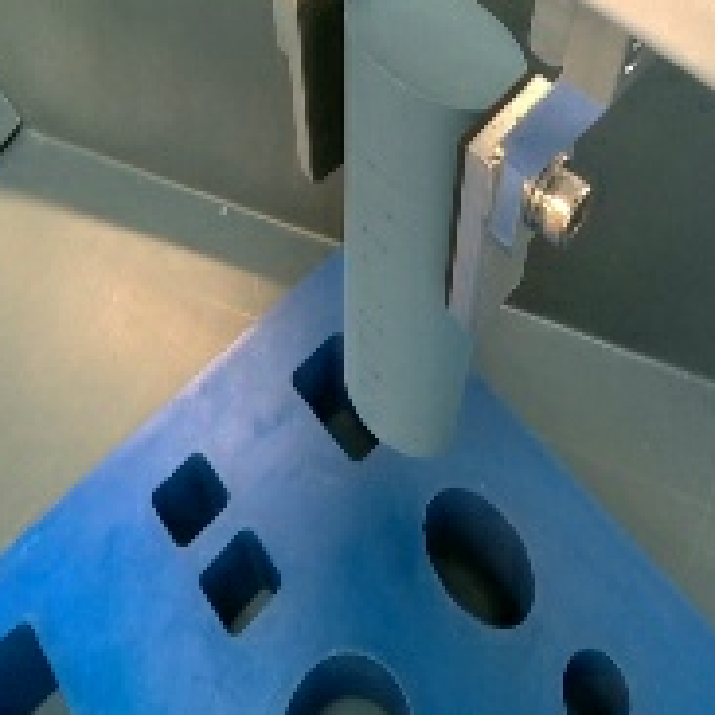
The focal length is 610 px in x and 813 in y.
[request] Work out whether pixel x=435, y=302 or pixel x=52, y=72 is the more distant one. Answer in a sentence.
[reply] Checking pixel x=435, y=302 against pixel x=52, y=72, the farther from the camera turns out to be pixel x=52, y=72.
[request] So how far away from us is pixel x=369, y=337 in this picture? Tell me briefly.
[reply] Along the camera's viewing axis, pixel x=369, y=337 is 0.160 metres out.
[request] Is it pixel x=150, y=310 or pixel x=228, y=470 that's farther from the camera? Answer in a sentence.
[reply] Of pixel x=150, y=310 and pixel x=228, y=470, the one farther from the camera is pixel x=150, y=310.
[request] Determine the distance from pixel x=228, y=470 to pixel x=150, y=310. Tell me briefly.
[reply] The distance separating pixel x=228, y=470 and pixel x=150, y=310 is roughly 0.128 metres.
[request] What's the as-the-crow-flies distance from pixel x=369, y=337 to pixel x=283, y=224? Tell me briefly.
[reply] The 3D distance between pixel x=369, y=337 and pixel x=283, y=224 comes to 0.215 metres.
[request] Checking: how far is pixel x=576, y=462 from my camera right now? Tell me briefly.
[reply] Pixel x=576, y=462 appears at a camera distance of 0.293 metres.
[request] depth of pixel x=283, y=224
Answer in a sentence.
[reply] The distance between the camera and pixel x=283, y=224 comes out to 0.363 metres.
